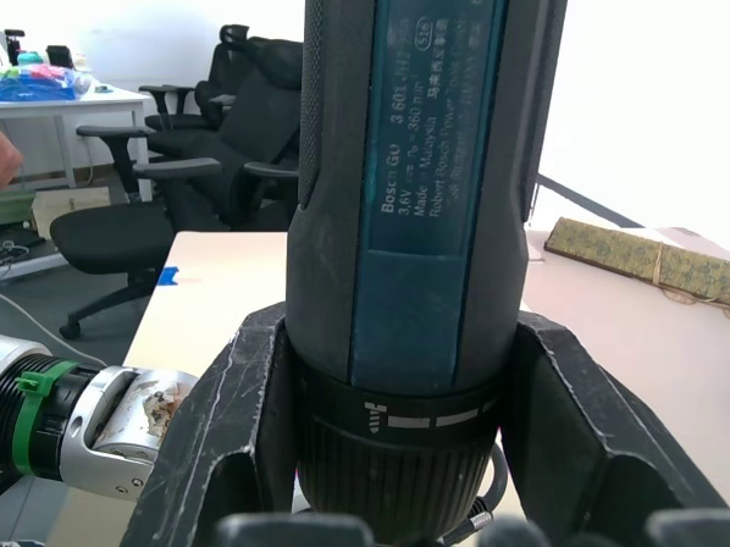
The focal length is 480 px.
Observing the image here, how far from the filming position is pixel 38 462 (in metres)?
0.219

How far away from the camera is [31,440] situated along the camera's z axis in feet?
0.709

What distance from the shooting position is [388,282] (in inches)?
2.53

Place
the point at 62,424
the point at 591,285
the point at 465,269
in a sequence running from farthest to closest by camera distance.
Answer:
the point at 591,285
the point at 62,424
the point at 465,269

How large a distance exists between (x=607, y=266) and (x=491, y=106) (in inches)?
24.24

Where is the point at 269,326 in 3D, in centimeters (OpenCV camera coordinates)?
(-1.5, 0.9, 7.8)

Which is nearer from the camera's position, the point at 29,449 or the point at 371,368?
the point at 371,368

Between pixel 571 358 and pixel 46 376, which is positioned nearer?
pixel 571 358

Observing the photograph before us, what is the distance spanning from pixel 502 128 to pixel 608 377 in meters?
0.037

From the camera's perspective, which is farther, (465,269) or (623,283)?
(623,283)

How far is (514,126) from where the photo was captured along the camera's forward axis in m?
0.061

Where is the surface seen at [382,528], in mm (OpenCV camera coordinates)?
(3, 43, 82)

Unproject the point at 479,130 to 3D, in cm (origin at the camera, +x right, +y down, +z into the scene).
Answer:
(1.4, -1.8, 6.0)

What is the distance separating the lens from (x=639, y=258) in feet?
1.935

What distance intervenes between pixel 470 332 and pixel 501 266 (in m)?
0.010

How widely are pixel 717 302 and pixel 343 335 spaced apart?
0.622 m

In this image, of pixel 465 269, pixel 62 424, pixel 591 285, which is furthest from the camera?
pixel 591 285

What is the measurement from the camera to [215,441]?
0.058 m

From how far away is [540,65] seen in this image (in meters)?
0.061

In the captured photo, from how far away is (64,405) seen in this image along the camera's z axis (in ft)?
0.724

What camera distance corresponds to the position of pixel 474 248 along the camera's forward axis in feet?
0.209

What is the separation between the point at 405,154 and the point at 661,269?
624mm
